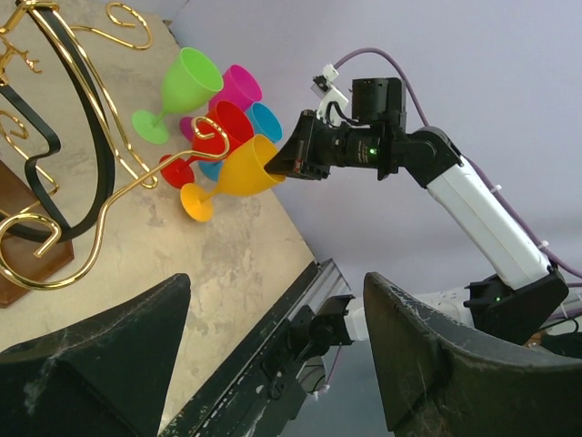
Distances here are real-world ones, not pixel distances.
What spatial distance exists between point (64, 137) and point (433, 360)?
603mm

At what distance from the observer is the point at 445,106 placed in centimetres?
69.7

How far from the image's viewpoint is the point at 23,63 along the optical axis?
525 millimetres

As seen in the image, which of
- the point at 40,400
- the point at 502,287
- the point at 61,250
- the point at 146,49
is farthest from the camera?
the point at 146,49

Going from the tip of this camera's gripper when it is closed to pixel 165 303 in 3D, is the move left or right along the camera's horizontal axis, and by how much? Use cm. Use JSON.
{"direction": "left", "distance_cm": 3.5}

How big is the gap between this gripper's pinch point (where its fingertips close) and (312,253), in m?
0.768

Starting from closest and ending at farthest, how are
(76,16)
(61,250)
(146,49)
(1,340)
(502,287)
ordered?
1. (1,340)
2. (61,250)
3. (502,287)
4. (76,16)
5. (146,49)

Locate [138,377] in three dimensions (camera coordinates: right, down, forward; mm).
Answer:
(-44, 43, 97)

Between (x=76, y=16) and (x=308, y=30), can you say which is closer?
(x=76, y=16)

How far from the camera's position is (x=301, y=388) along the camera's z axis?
64.8 centimetres

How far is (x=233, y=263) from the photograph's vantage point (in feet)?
2.198

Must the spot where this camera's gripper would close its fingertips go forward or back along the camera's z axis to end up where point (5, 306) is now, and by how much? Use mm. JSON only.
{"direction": "forward", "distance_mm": 228}

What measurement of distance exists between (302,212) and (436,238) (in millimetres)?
333

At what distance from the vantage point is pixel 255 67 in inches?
33.42

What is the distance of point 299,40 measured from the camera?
78.4 centimetres

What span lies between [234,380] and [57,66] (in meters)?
0.582

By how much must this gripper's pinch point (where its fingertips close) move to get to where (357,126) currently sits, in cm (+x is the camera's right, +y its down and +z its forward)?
(9.6, -15.9, 34.9)

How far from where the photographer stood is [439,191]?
1.507 feet

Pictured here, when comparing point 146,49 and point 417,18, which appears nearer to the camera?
point 417,18

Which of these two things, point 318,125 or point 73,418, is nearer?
point 73,418

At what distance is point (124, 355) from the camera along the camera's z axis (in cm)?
8.9

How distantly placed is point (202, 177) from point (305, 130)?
10.87 inches

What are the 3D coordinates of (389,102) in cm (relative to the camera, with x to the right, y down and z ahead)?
(12.3, -15.6, 46.1)

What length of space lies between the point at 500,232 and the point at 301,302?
43.8cm

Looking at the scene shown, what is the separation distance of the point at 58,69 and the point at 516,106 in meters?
0.796

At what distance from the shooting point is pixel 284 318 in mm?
708

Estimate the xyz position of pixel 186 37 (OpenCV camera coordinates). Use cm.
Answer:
(-28.0, -47.2, 90.2)
